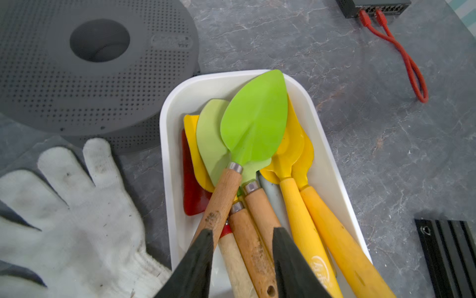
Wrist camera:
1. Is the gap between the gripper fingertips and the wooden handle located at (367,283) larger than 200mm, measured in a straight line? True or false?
false
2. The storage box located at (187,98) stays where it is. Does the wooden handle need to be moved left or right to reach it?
left
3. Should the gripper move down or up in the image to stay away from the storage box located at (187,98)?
down
